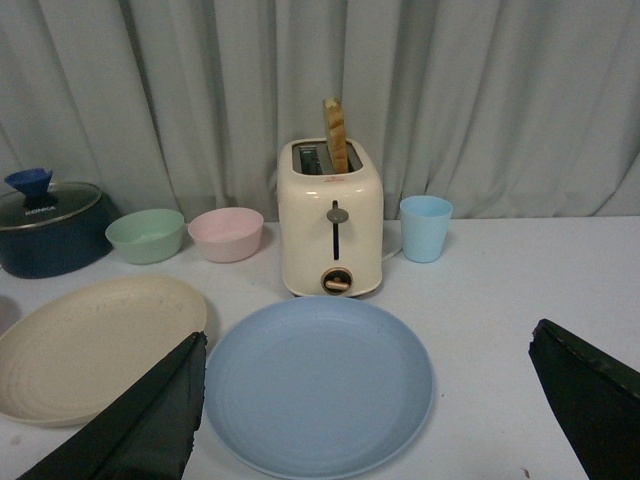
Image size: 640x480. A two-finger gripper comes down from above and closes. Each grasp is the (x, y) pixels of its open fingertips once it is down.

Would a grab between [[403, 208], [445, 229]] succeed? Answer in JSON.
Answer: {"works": false, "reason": "finger_hits_object"}

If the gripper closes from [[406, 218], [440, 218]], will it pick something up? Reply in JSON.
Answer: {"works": false, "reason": "too_narrow"}

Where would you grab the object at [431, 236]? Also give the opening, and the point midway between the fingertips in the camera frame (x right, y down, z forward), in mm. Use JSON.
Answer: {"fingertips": [[393, 219], [455, 226]], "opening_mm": 90, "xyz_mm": [154, -32, 594]}

